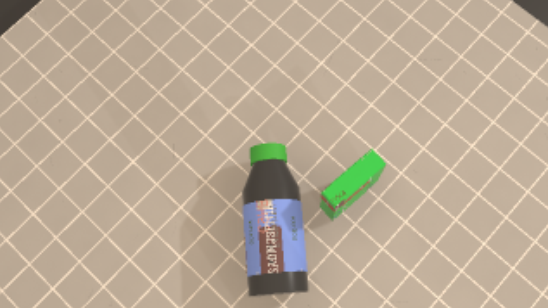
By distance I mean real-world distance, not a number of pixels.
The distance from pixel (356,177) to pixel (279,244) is 7.7 centimetres.
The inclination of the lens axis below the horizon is 74°.
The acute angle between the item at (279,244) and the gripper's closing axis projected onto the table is 84°.
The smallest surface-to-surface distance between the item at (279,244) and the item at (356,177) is 1.5 centimetres.
